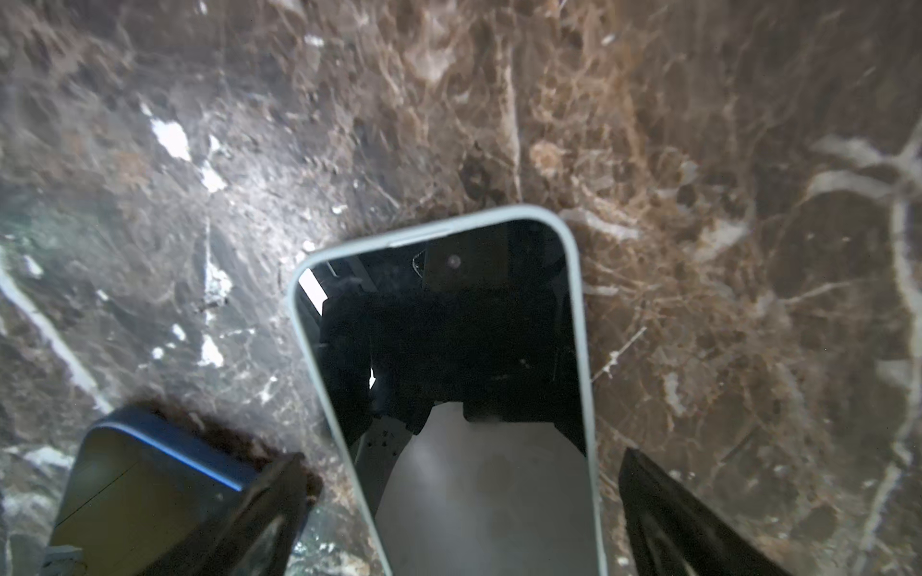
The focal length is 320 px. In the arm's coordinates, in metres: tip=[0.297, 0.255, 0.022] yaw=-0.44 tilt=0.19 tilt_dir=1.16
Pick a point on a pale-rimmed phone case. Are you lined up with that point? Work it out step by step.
Pale-rimmed phone case: pixel (449, 373)
Going straight down, the gripper lands at: (457, 439)
Error right in the picture: about -0.002 m
Error up in the picture: about 0.023 m
Picture right, in the arm's axes = (cos(yaw), sin(yaw)) = (cos(-0.44), sin(-0.44)) = (0.905, -0.426)
Picture up, in the arm's axes = (-sin(yaw), cos(yaw)) = (0.426, 0.905)
Move = error right * picture right + error up * picture up = -0.002 * (0.905, -0.426) + 0.023 * (0.426, 0.905) = (0.008, 0.022) m
Goal = tip + move = (0.297, 0.255) + (0.008, 0.022) = (0.305, 0.277) m
Length of the move = sqrt(0.008^2 + 0.022^2) = 0.023 m
Lined up (within 0.02 m)? 0.023 >= 0.02, so no
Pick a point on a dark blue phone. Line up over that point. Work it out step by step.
Dark blue phone: pixel (149, 474)
Going straight down, the gripper lands at: (457, 439)
Error right in the picture: about -0.094 m
Error up in the picture: about -0.005 m
Picture right, in the arm's axes = (cos(yaw), sin(yaw)) = (cos(-0.44), sin(-0.44)) = (0.905, -0.426)
Picture up, in the arm's axes = (-sin(yaw), cos(yaw)) = (0.426, 0.905)
Move = error right * picture right + error up * picture up = -0.094 * (0.905, -0.426) + (-0.005) * (0.426, 0.905) = (-0.087, 0.036) m
Goal = tip + move = (0.297, 0.255) + (-0.087, 0.036) = (0.210, 0.291) m
Length of the move = sqrt((-0.087)^2 + 0.036^2) = 0.094 m
Already lined up (within 0.02 m)? 0.094 >= 0.02, so no
